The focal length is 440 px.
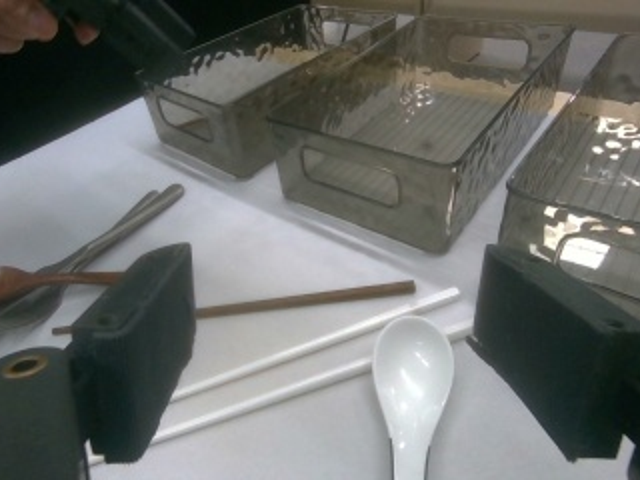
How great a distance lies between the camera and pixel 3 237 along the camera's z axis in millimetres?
384

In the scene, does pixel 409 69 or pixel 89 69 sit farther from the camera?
pixel 89 69

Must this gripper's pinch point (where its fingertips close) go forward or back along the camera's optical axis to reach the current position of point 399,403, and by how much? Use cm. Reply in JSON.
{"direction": "forward", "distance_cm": 11.3}

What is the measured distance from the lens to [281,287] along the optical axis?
1.004 feet

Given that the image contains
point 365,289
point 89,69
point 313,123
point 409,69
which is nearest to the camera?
point 365,289

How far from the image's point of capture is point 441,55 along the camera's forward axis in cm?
48.1

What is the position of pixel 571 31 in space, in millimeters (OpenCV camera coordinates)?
(224, -187, 400)

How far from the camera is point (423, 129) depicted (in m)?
0.441

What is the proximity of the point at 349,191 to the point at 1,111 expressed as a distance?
2.325ft

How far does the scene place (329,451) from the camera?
0.725ft

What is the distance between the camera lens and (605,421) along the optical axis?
71mm

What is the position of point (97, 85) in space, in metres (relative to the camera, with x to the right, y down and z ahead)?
(-0.405, -0.282, 0.765)

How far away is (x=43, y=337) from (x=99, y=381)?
0.284 meters

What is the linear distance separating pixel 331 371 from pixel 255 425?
2.05 inches

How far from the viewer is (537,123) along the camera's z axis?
408mm

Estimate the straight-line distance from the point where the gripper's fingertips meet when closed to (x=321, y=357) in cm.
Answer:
16.2

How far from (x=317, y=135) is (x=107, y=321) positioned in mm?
258

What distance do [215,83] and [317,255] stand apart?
11.77 inches

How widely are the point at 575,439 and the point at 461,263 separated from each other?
240 mm

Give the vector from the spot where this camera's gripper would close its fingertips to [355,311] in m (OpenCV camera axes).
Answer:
(0.020, 0.039, 0.172)

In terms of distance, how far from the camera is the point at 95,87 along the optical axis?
2.504 ft

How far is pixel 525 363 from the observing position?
0.085 metres

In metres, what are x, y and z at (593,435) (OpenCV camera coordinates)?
(0.044, 0.032, 0.072)

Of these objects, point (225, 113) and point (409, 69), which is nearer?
point (225, 113)

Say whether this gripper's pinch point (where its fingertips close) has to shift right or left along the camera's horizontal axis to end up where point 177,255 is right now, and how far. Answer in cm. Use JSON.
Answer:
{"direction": "left", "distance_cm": 3.1}

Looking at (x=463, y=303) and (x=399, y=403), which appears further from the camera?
(x=463, y=303)

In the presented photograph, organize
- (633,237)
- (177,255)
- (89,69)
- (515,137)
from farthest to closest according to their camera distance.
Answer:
(89,69), (515,137), (633,237), (177,255)
